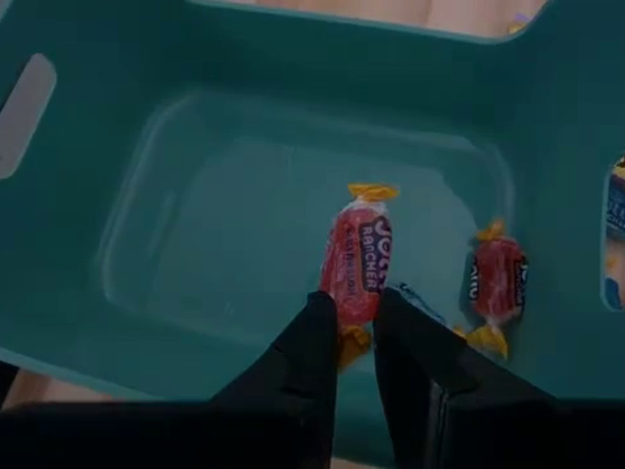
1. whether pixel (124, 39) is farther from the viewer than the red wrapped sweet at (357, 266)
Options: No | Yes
Yes
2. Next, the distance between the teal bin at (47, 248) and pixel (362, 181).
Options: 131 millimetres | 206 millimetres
131 millimetres
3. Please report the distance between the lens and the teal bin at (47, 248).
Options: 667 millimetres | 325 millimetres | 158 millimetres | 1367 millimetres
158 millimetres
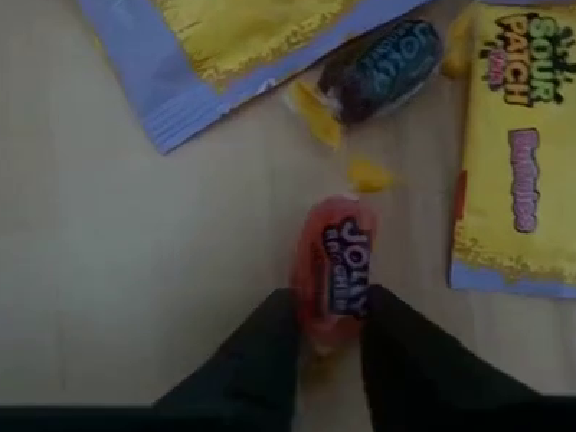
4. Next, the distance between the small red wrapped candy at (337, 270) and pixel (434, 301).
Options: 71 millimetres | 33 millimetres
33 millimetres
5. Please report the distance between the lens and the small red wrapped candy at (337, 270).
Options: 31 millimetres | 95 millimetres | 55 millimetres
95 millimetres
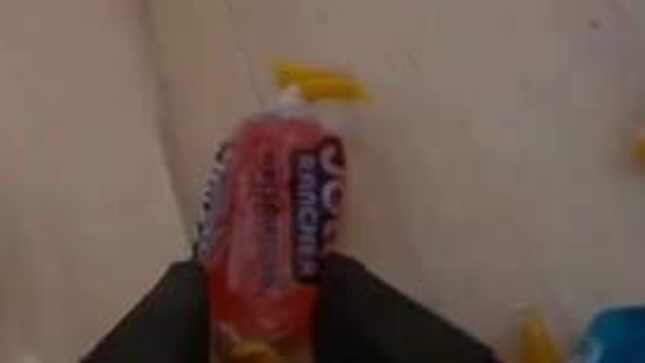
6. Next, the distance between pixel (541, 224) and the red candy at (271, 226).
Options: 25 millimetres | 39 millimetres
39 millimetres
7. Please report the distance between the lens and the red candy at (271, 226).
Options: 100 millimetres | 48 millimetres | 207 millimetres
100 millimetres
